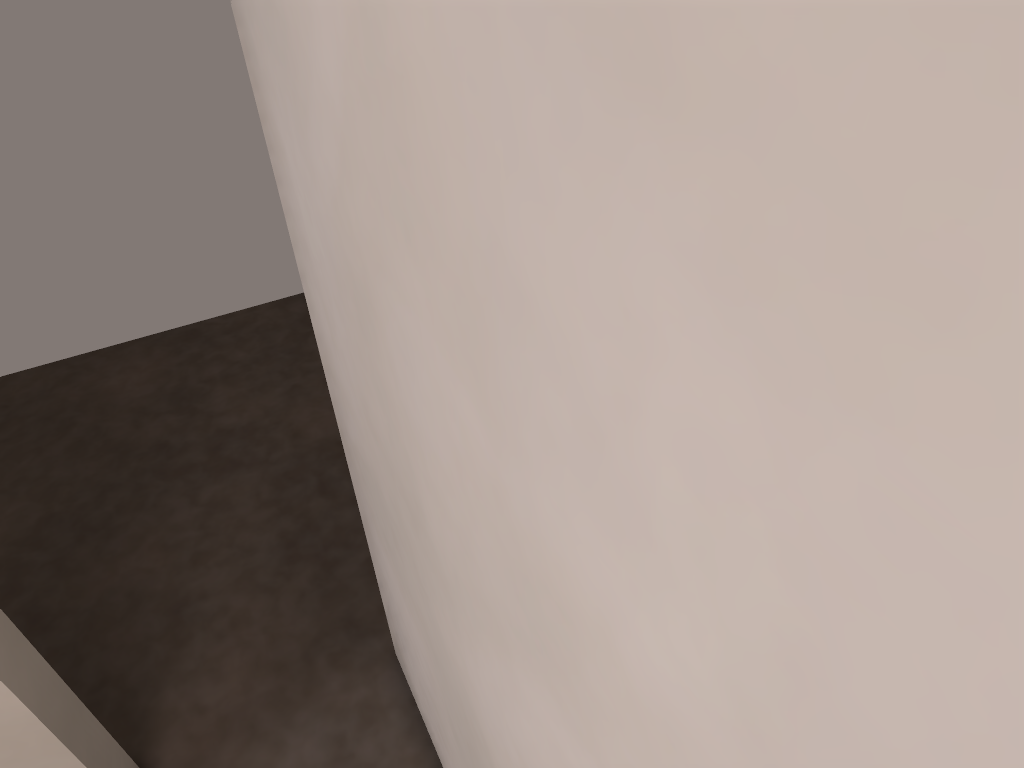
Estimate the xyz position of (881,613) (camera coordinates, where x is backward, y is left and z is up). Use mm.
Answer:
(-124, -63, -39)

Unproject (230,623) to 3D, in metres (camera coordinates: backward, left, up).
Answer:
(-1.268, 0.488, -0.416)

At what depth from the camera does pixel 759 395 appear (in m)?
0.135

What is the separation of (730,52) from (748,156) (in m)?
0.016

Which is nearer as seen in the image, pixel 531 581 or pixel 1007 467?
pixel 1007 467

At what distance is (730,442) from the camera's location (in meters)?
0.148

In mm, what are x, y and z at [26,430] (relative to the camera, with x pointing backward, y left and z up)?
(-1651, 1098, -105)

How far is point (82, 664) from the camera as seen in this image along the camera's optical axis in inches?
47.91

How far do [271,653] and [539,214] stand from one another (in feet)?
3.980

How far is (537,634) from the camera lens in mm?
337

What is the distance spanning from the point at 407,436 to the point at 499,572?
140 mm

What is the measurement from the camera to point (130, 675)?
120.0 cm

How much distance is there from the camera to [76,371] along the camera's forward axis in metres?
1.808

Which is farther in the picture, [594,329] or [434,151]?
[434,151]

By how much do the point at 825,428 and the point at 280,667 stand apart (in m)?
1.253

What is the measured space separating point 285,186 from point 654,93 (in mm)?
545

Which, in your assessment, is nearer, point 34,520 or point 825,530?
point 825,530

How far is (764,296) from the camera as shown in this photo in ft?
0.411

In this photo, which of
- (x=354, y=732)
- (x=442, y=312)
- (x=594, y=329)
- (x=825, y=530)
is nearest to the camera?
(x=825, y=530)

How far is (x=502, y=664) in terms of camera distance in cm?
43.3

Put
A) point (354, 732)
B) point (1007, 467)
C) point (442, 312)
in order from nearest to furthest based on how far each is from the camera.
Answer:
1. point (1007, 467)
2. point (442, 312)
3. point (354, 732)

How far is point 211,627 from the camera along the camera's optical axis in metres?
1.263

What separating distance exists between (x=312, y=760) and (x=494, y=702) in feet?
2.431
